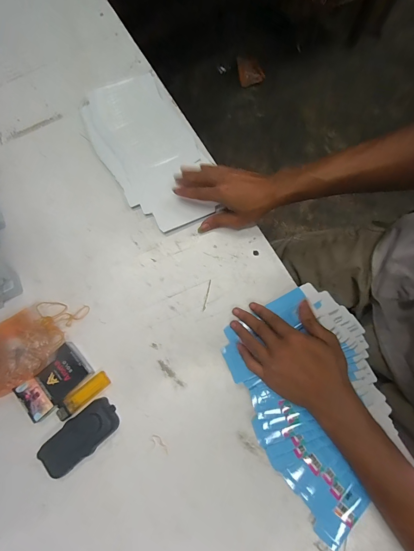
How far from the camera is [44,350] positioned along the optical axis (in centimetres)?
40.1

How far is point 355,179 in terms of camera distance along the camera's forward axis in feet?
1.207

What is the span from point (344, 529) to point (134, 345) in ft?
1.161

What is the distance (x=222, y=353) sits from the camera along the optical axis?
1.347ft

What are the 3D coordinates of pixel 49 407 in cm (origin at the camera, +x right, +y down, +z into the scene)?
(-22.0, 18.4, 38.8)

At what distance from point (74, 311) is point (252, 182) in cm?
33.7

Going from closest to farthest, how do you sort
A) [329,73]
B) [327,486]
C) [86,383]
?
[327,486], [86,383], [329,73]

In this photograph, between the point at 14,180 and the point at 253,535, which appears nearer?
the point at 253,535

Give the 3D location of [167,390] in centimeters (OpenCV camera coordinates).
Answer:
(-5.6, 16.5, 39.8)

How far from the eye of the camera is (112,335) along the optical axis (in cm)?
42.6

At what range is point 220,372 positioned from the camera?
1.329ft

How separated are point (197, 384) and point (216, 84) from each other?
1.393 metres

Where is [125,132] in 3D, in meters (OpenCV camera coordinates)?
(-0.149, -0.261, 0.508)

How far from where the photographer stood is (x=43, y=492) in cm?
37.1

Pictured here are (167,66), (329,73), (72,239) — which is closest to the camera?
(72,239)

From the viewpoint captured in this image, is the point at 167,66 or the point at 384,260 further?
the point at 167,66

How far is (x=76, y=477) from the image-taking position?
0.372 metres

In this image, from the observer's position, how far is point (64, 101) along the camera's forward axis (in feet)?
1.799

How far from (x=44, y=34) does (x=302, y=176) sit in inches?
25.73

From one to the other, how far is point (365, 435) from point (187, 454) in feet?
0.731

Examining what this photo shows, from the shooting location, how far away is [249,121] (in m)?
1.314

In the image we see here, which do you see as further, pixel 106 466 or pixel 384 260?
pixel 384 260

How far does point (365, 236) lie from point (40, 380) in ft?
1.820
